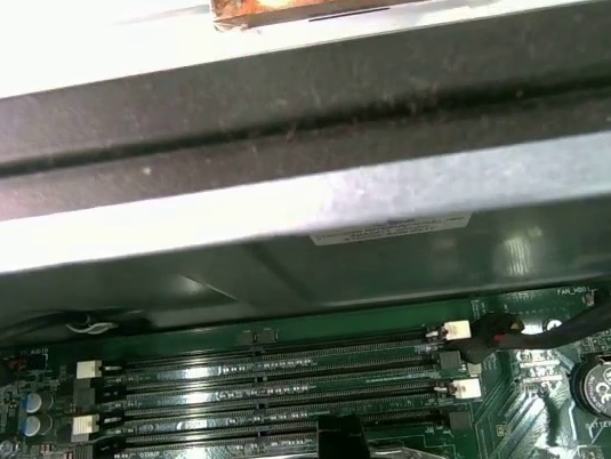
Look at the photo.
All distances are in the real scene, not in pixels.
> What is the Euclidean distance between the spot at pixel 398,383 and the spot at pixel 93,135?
6.1 inches
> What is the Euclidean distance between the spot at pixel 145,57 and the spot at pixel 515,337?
9.3 inches
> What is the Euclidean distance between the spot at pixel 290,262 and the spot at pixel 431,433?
4.2 inches
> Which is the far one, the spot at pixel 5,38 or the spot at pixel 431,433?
the spot at pixel 5,38
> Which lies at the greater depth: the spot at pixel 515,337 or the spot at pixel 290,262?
the spot at pixel 515,337
